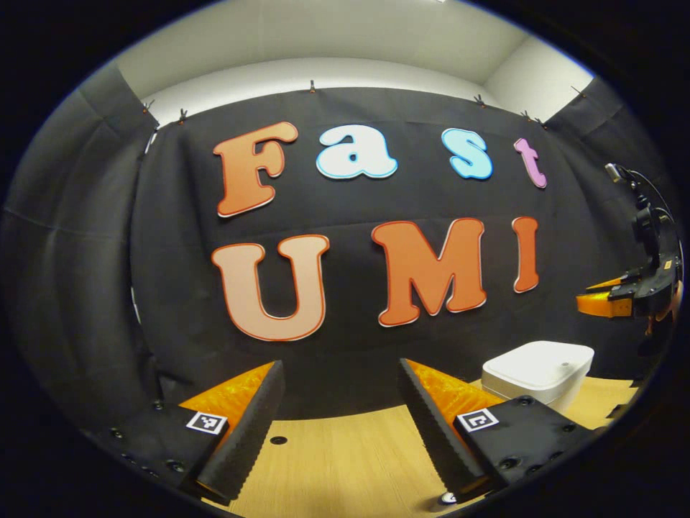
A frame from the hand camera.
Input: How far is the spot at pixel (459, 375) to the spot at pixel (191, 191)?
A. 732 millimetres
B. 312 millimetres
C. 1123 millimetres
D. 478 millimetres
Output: C
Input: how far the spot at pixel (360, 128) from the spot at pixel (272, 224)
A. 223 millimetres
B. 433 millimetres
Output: B
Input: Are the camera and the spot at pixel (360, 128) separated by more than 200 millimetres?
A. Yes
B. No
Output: A
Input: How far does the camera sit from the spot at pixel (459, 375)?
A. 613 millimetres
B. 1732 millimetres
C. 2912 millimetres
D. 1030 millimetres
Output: A
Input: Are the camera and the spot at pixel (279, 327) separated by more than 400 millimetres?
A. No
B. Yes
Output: B
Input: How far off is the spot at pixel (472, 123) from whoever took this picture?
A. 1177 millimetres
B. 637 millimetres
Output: B
